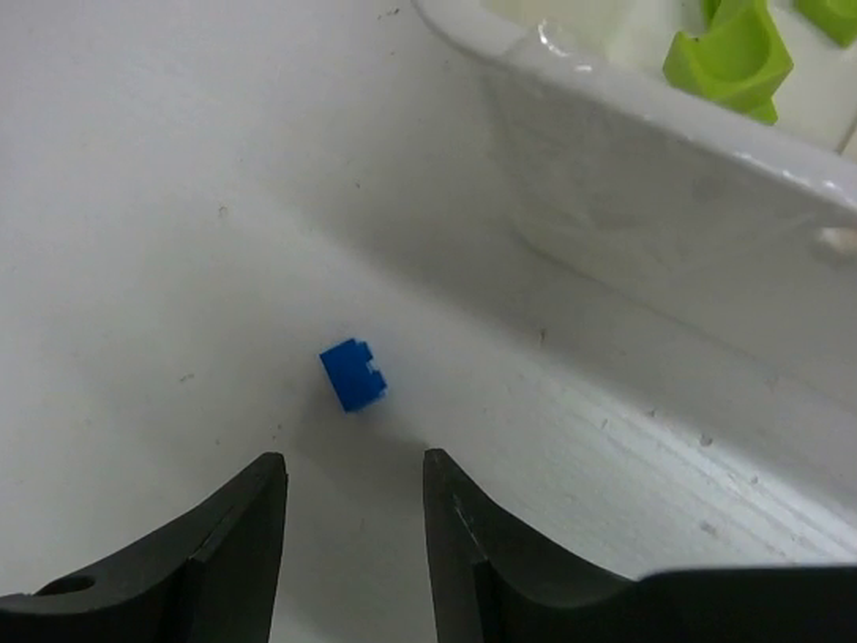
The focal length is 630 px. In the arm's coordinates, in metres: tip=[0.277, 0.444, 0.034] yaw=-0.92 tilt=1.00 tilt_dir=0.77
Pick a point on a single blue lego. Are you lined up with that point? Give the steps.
Single blue lego: pixel (352, 373)
Where the gripper would land if lowered vertically: (360, 463)
Gap right in the image ≈ 0.000 m
Gap up in the image ≈ 0.021 m
Image right, in the arm's axes = (cos(yaw), sin(yaw)) = (cos(-0.92), sin(-0.92)) = (0.606, -0.796)
Image up, in the arm's axes = (-sin(yaw), cos(yaw)) = (0.796, 0.606)
Move = gap right * image right + gap up * image up = 0.000 * (0.606, -0.796) + 0.021 * (0.796, 0.606) = (0.017, 0.013) m
New position = tip + move = (0.277, 0.444) + (0.017, 0.013) = (0.294, 0.457) m
Length of the move = sqrt(0.017^2 + 0.013^2) = 0.021 m
Lined up (within 0.02 m)? 0.021 >= 0.02, so no
